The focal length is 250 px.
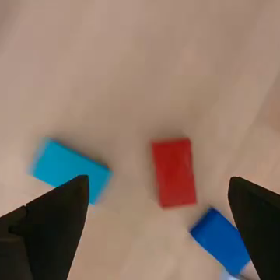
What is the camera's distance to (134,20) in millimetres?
229

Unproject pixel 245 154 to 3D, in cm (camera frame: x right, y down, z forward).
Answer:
(10.7, 1.5, 25.7)

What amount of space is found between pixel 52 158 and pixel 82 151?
29mm

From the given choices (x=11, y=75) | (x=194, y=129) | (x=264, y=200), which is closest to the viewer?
(x=264, y=200)

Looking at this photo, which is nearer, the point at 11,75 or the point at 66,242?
the point at 66,242

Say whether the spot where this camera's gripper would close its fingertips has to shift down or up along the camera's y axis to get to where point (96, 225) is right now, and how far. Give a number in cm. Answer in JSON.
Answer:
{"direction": "down", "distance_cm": 6.3}

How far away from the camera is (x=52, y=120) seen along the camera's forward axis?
0.226 meters

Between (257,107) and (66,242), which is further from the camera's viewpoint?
(257,107)

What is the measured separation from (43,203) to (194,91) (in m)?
0.197

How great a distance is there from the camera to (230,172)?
0.841 ft

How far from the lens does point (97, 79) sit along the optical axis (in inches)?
9.00

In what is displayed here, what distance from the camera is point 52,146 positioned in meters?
0.214

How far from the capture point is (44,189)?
9.07 inches

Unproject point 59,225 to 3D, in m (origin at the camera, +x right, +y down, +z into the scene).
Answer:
(-0.024, 0.026, 0.075)

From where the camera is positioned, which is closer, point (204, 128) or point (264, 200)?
point (264, 200)

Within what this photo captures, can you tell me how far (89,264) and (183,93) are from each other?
0.623 ft

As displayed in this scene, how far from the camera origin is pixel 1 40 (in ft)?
0.700

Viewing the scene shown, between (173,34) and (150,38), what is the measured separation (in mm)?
22

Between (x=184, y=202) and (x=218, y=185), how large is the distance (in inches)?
1.68

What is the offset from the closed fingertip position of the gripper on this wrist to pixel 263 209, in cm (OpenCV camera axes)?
(3.2, 0.2, -2.9)

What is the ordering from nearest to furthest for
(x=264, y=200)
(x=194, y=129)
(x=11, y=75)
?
1. (x=264, y=200)
2. (x=11, y=75)
3. (x=194, y=129)

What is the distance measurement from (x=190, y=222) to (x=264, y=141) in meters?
0.112

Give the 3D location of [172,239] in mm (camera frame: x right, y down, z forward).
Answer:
(33, 100, 254)

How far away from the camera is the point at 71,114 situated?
228mm

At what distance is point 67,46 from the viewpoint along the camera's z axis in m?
0.222

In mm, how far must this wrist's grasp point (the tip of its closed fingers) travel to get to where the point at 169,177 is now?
125

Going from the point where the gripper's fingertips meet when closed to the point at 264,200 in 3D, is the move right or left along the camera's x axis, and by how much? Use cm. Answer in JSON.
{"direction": "right", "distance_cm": 3.2}
